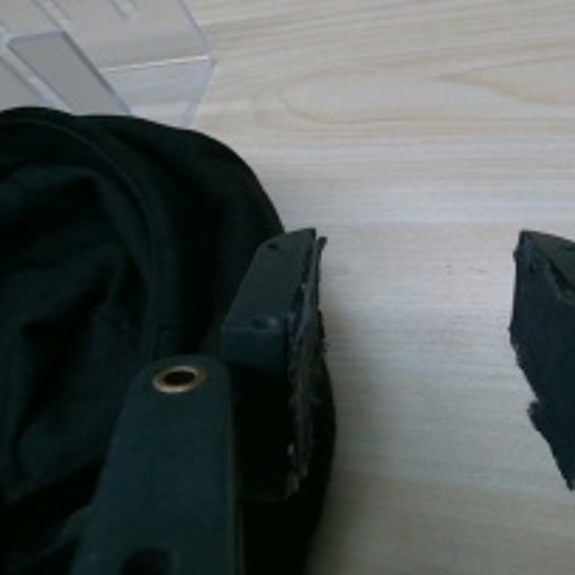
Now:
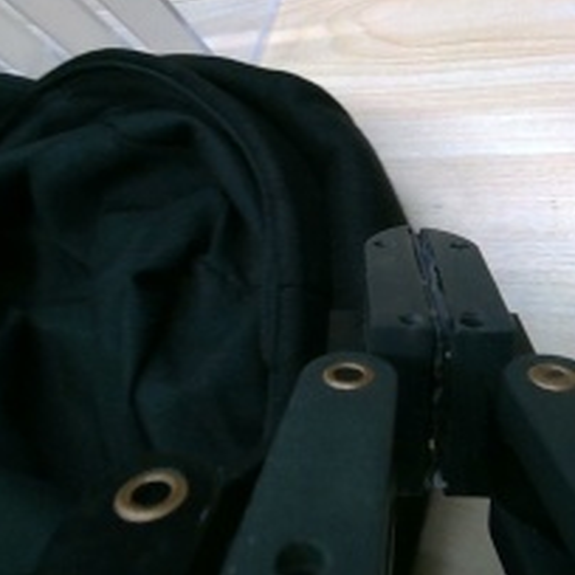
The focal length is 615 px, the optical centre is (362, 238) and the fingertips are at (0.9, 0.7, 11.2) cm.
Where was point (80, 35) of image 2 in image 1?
[9, 98]
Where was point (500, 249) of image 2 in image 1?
[399, 310]
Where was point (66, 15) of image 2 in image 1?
out of view
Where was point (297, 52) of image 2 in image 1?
[222, 123]
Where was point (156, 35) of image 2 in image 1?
[85, 102]
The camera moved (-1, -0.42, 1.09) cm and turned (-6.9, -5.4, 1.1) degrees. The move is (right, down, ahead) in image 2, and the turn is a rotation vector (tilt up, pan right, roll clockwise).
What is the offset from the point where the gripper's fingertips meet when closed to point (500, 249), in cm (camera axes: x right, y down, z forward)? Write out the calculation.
Match in image 1: (399, 310)
Lens distortion: small
Corrected for the turn = (399, 310) rotated by (6.9, 5.4, -1.1) degrees = (458, 235)
Shift in x = 458 − 500 = -42 px
Pixels from centre = 458 − 362 = 96 px
Depth = (focal length × move right − pixels from centre × move ahead) ÷ shift = (615 × (-1) − 96 × 1.09) ÷ (-42) = (-615 − 104.64) ÷ (-42) = -719.64 ÷ (-42) = 17.1 cm
Right of the camera = (x − centre x) × depth ÷ focal length = (500 − 362) × 17.1 ÷ 615 = 3.8 cm
Down from the camera = (y − centre y) × depth ÷ focal length = (249 − 238) × 17.1 ÷ 615 = 0.3 cm
From the fingertips = (right, down, depth) − fingertips = (3.8, 0.3, 17.1) − (0.9, 0.7, 11.2) = (2.9, -0.4, 5.9) cm
Would closing now pinch that exact spot? no
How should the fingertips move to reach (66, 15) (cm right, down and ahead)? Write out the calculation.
Match in image 1: out of view, so can't triangulate
Estimated depth ≈ 24.6 cm
Right of the camera ≈ -12.0 cm
Down from the camera ≈ -9.0 cm
From the fingertips = (right, down, depth) − fingertips = (-12.0, -9.0, 24.6) − (0.9, 0.7, 11.2) = (-12.9, -9.7, 13.4) cm
Would closing now pinch that exact spot? no
